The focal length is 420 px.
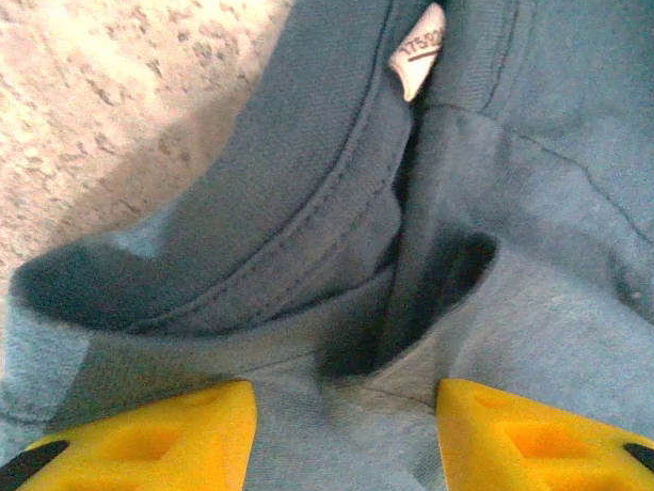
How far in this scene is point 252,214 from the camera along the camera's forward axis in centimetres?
7.4

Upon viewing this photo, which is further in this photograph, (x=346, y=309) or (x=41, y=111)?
(x=346, y=309)

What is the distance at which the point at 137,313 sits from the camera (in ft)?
0.241

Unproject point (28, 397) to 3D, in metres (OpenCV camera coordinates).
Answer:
(-0.050, 0.025, 0.070)

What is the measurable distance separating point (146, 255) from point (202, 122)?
0.024m

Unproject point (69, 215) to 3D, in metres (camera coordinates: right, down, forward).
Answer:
(-0.041, -0.005, 0.068)

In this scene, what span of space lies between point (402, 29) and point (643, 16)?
6.4cm

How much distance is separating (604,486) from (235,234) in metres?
0.067

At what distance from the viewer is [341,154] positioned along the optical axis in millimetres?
77

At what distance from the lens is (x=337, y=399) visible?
0.092 m

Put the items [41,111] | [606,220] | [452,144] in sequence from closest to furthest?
[41,111] → [452,144] → [606,220]

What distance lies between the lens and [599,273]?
111 millimetres

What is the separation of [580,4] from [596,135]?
0.029 meters

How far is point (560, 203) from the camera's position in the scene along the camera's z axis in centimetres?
9.9

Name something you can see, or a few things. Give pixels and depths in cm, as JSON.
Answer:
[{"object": "collar", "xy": [312, 202], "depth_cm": 7.7}, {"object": "little white label", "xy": [419, 50], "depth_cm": 7.5}]

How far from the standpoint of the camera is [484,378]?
0.299 ft

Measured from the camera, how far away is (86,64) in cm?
6.2

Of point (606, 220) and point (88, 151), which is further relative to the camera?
point (606, 220)
